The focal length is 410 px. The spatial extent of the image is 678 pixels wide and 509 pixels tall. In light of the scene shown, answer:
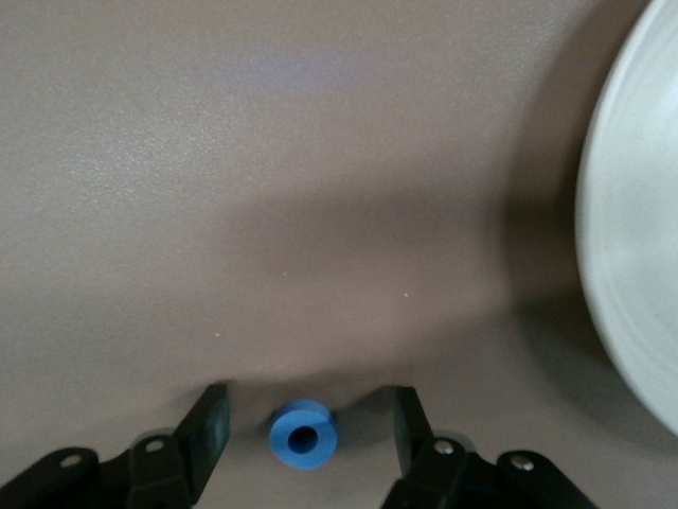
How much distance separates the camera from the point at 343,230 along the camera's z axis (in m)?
0.14

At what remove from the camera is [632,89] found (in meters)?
0.13

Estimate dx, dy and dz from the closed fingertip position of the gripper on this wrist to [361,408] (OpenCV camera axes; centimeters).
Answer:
(1.9, -0.1, -0.7)

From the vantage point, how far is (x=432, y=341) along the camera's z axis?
0.15 m

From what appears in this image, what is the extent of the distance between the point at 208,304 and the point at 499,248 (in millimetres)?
107

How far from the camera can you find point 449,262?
14.7 centimetres

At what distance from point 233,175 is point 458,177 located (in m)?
0.08

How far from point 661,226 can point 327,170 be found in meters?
0.12

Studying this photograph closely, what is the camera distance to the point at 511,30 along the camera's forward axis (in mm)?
134

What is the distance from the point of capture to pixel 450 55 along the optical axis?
0.14 m

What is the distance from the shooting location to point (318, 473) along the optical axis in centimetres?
16.1

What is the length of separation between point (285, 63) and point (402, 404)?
120mm

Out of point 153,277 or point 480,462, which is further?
point 153,277

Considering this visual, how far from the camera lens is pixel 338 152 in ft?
0.46

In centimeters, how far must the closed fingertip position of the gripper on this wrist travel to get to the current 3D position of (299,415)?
1.6

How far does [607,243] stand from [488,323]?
4.8 centimetres

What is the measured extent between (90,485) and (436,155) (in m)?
0.14

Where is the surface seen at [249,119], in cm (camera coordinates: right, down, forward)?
(-3.1, -4.6, 13.7)

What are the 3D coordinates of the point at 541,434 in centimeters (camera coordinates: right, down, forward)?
(7.9, 7.0, 16.0)

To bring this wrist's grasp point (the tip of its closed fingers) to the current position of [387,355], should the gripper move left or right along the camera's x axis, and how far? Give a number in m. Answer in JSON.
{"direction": "right", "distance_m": 0.028}

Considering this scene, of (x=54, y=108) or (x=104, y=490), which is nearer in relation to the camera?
(x=104, y=490)

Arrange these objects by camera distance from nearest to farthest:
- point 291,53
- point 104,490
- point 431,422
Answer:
point 104,490, point 291,53, point 431,422

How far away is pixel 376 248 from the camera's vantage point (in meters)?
0.15

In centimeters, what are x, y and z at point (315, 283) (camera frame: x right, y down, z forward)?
(-1.0, 1.0, 14.8)

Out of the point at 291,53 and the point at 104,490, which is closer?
the point at 104,490

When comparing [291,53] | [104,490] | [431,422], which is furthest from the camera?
[431,422]
